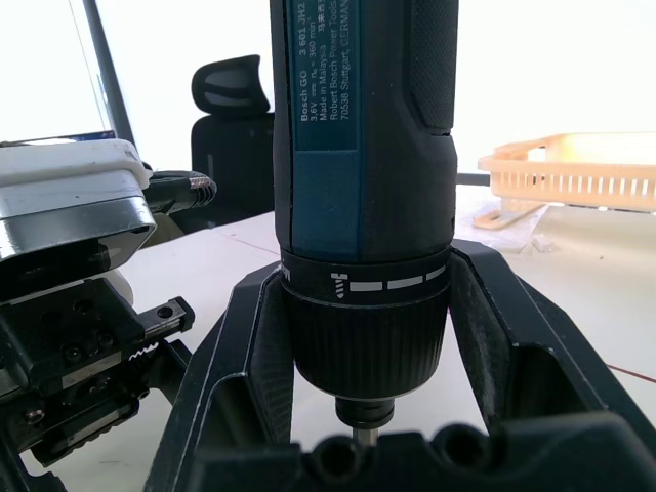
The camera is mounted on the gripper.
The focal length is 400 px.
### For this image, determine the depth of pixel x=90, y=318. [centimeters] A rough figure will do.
12

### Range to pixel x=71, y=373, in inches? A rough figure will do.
4

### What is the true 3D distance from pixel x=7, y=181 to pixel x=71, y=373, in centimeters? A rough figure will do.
6

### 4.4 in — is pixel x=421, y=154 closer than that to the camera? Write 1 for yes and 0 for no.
1

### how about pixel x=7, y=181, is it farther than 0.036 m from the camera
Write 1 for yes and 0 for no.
1

